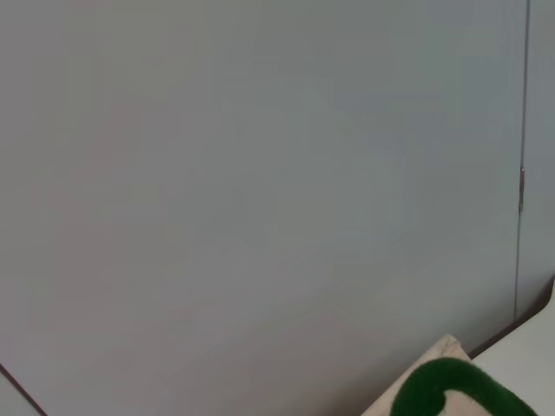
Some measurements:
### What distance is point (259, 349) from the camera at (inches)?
15.0

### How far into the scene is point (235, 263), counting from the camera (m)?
0.336

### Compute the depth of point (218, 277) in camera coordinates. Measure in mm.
334

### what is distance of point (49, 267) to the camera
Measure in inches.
10.8

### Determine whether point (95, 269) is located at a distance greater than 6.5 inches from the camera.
Yes.

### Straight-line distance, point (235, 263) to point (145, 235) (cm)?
6.6

